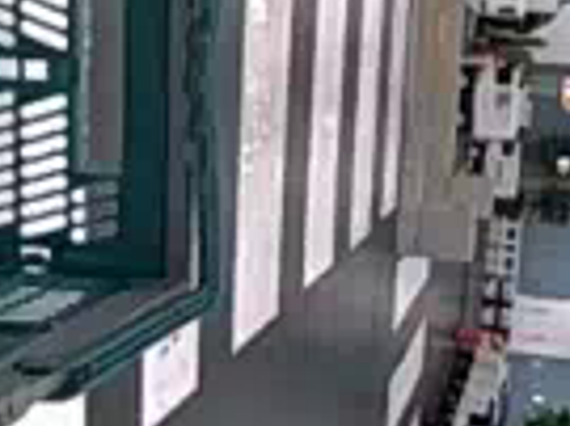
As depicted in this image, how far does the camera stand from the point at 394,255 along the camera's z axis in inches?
265.58

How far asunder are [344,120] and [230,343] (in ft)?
5.593

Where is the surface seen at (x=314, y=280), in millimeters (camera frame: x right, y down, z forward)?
(152, 325, 4448)

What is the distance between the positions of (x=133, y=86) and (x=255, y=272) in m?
3.139

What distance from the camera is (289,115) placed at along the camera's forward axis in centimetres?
372.5

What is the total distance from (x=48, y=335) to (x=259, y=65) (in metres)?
3.042

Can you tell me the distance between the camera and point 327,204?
14.813ft

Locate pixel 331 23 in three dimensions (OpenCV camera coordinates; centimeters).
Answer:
(22.1, -88.0, 421.2)

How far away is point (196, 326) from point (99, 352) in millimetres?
2656

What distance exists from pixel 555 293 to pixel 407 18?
942.2 cm

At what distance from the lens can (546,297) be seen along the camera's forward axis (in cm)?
1459.9

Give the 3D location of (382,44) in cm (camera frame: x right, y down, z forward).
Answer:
(58.7, -101.0, 542.3)

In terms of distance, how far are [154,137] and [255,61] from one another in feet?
9.552

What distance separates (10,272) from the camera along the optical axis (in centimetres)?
42.7

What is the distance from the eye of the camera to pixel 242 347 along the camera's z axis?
3489 millimetres

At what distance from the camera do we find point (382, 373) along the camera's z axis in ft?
22.030

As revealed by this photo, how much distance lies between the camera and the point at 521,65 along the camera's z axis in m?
9.327

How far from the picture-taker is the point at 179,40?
395 millimetres
